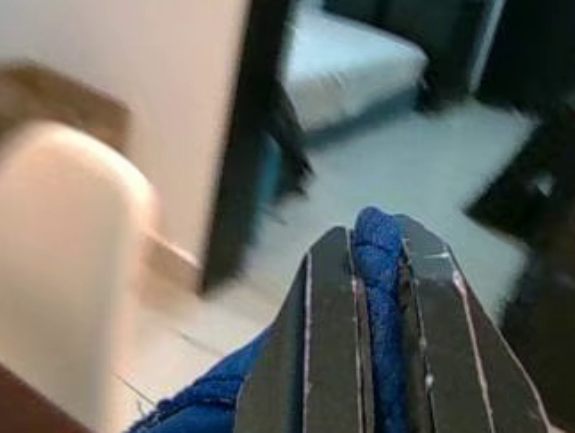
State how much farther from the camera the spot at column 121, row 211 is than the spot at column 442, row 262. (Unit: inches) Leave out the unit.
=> 25.8
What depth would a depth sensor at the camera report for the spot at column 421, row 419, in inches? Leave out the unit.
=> 2.7
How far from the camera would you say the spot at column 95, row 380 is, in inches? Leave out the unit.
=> 29.0
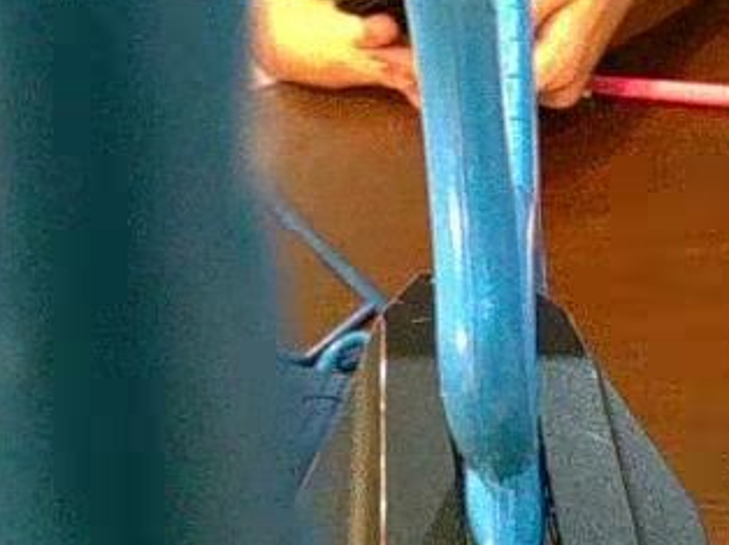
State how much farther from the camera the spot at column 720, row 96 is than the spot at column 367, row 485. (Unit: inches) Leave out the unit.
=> 13.0
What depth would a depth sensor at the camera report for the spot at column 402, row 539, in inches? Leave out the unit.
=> 2.7
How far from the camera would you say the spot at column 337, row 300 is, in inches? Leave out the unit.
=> 18.0
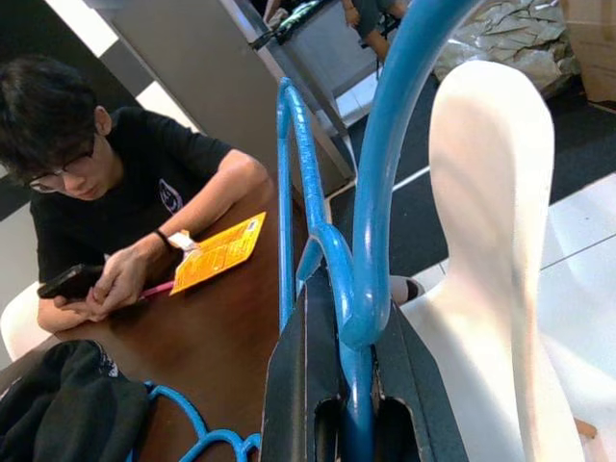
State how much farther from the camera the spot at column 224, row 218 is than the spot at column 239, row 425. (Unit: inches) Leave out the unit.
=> 16.2
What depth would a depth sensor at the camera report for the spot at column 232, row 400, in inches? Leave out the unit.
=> 12.0
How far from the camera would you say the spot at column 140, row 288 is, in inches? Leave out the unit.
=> 24.8
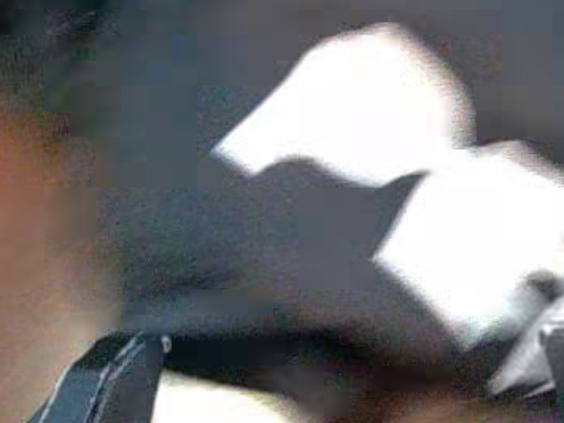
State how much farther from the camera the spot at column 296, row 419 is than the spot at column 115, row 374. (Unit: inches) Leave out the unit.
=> 5.1
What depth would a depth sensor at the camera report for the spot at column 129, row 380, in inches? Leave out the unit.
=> 3.6
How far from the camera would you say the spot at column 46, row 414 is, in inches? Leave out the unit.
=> 3.1
